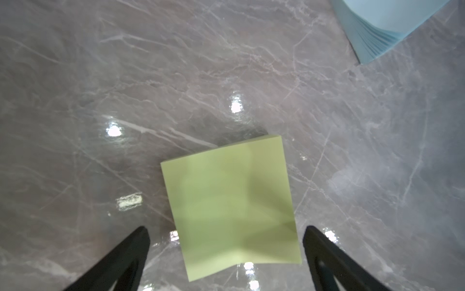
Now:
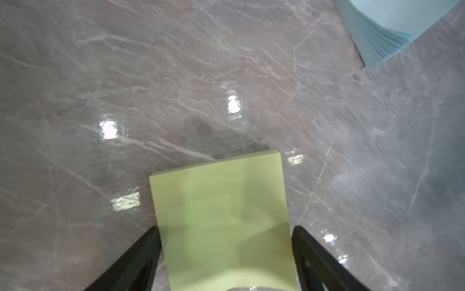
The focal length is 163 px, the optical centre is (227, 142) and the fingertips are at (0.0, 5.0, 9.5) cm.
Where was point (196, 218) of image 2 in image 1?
[204, 200]
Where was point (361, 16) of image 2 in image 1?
[355, 17]
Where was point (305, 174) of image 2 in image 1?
[303, 163]
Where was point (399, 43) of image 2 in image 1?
[389, 41]
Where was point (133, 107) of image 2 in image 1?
[147, 100]
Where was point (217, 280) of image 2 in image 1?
[225, 257]
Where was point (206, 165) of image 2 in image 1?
[213, 150]
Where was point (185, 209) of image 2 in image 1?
[194, 191]
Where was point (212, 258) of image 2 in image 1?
[220, 238]
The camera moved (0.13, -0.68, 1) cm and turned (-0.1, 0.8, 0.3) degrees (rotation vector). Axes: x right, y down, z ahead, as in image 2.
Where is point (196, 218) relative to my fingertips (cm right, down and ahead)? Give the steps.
Match in image 1: (204, 200)
Lens distortion: small
Corrected for the turn = (204, 200) rotated by (0.1, -0.8, -0.3) degrees = (202, 200)
Disparity in y = 200 - 218 = -18 px
Pixels from centre = 200 - 142 = 58 px
Depth = (focal length * move down - pixels from centre * move ahead) / disparity = (163 * (-0.68) - 58 * 1) / (-18) = (-110.84 - 58) / (-18) = -168.84 / (-18) = 9.4 cm
Right of the camera ≈ -1.8 cm
Down from the camera ≈ 4.1 cm
Offset = (right, down, depth) - fingertips = (-1.8, 4.1, 9.4) - (0.0, 5.0, 9.5) = (-1.8, -0.9, -0.1) cm
Would closing now pinch that exact spot? yes
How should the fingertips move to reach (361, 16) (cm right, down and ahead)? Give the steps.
Match in image 1: (355, 17)
Lens distortion: small
Corrected for the turn = (355, 17) rotated by (0.1, -0.8, -0.3) degrees = (351, 17)
Disparity in x = 351 - 361 = -10 px
Pixels from centre = 351 - 227 = 124 px
Depth = (focal length * move right - pixels from centre * move ahead) / disparity = (163 * 0.13 - 124 * 1) / (-10) = (21.19 - 124) / (-10) = -102.81 / (-10) = 10.3 cm
Right of the camera ≈ 8.5 cm
Down from the camera ≈ -7.5 cm
Offset = (right, down, depth) - fingertips = (8.5, -7.5, 10.3) - (0.0, 5.0, 9.5) = (8.5, -12.5, 0.8) cm
Would closing now pinch that exact spot? no
